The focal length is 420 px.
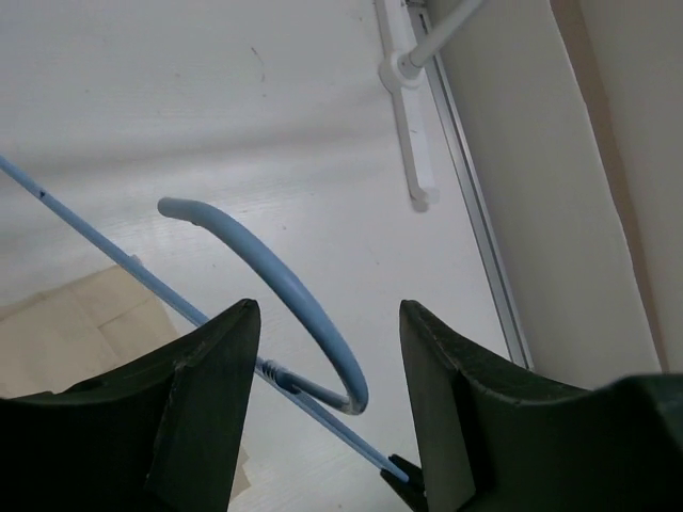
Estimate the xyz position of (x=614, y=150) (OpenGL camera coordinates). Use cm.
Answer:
(35.9, 14.8, -55.0)

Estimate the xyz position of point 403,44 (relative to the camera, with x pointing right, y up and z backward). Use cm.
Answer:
(8.1, 29.8, -56.7)

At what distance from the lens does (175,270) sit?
0.392 meters

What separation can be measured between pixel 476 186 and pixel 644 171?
0.699ft

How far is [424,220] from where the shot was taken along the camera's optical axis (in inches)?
21.96

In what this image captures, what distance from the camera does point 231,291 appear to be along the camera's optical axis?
41.5 centimetres

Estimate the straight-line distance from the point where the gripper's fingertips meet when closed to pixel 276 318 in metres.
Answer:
0.295

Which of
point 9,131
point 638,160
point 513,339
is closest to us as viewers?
point 9,131

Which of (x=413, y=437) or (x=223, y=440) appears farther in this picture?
(x=413, y=437)

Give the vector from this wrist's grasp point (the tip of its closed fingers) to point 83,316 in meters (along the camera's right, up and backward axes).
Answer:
(-0.188, -0.024, -0.158)

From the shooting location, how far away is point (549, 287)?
61.4 centimetres

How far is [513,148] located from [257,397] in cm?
49.2

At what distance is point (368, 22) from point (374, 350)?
0.438 metres

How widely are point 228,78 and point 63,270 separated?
0.841ft

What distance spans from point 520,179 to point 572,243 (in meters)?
0.118

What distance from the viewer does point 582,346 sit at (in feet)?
1.955

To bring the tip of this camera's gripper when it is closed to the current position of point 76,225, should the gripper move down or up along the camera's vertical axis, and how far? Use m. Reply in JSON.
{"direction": "up", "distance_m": 0.047}

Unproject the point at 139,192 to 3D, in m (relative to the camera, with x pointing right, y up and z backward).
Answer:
(-0.192, 0.065, -0.387)

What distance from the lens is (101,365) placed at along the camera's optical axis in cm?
31.2

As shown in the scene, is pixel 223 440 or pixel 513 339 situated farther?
pixel 513 339

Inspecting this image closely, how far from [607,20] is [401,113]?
0.287 m

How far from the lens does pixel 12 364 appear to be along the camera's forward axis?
285mm

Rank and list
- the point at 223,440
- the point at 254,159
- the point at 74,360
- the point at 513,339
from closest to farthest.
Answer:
the point at 223,440
the point at 74,360
the point at 254,159
the point at 513,339

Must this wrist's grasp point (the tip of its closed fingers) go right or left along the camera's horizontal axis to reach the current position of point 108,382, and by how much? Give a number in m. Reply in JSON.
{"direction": "left", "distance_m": 0.038}

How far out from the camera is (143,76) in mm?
406

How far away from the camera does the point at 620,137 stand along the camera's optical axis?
1.784 ft
